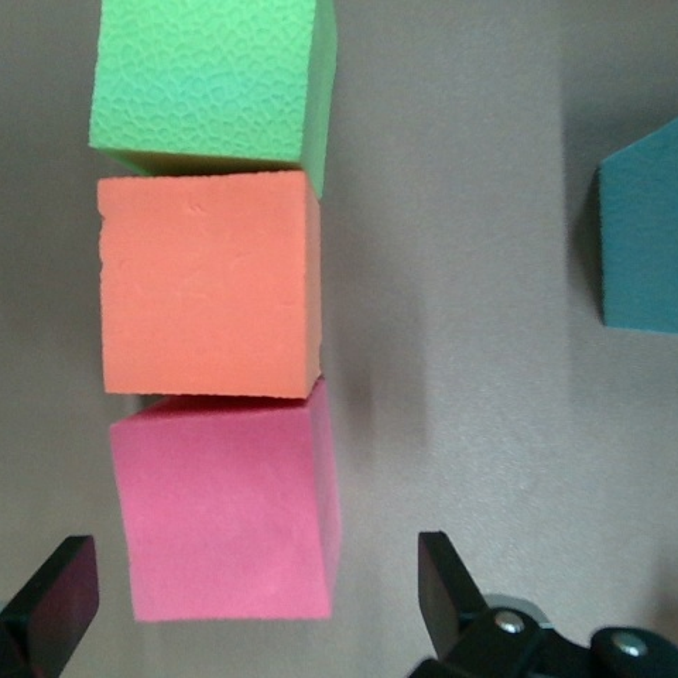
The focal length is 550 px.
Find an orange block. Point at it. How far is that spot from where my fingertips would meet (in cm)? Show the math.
Where the fingertips would meet: at (257, 540), depth ≈ 16.4 cm
Orange block: at (206, 283), depth ≈ 15.0 cm
Forward = object depth − fingertip depth = 15.0 − 16.4 = -1.4 cm
Right of the fingertips ≈ -1.3 cm
Down from the fingertips ≈ -7.6 cm
Straight-line distance = √(forward² + right² + down²) = √((-1.4)² + (-1.3)² + (-7.6)²) = 7.8 cm
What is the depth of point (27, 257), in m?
0.216
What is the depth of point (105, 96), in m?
0.151
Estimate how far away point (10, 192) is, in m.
0.215
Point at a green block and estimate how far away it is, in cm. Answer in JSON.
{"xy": [208, 78], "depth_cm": 14.7}
